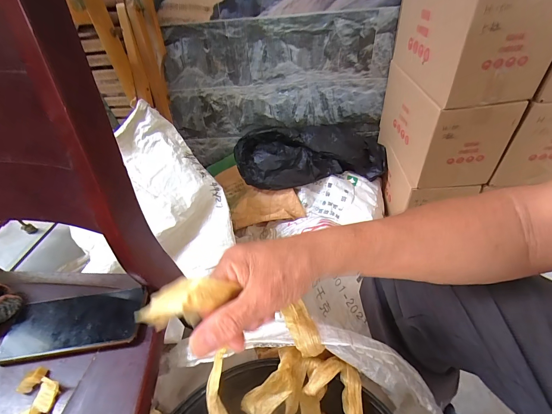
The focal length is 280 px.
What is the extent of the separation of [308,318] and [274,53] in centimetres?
82.8

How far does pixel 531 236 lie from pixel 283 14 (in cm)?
83.6

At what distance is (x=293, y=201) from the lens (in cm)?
95.6

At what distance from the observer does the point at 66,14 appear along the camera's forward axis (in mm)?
223

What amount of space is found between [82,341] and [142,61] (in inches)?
29.12

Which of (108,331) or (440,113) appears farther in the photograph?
(440,113)

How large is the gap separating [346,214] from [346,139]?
26.5 cm

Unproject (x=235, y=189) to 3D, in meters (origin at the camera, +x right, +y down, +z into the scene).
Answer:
(-0.160, -0.067, 1.103)

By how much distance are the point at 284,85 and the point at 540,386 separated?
3.134 ft

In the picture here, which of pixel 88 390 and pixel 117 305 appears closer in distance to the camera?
pixel 88 390

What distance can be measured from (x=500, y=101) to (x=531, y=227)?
1.725 feet

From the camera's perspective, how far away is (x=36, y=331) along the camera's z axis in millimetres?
348

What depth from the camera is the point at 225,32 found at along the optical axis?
812mm

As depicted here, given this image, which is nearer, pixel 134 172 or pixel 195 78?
pixel 134 172

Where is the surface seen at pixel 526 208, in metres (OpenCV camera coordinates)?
(0.243, 0.001, 0.272)

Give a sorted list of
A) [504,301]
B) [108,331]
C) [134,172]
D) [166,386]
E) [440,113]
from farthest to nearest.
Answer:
[134,172] → [440,113] → [166,386] → [108,331] → [504,301]

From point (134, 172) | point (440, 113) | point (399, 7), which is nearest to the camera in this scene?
point (440, 113)

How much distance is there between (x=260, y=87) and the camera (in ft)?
3.167

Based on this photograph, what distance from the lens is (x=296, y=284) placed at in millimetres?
222

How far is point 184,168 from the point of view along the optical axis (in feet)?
2.405

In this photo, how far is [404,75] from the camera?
31.08 inches

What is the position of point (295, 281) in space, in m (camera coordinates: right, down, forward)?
(0.015, 0.059, 0.222)

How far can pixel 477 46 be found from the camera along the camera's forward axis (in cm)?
57.2
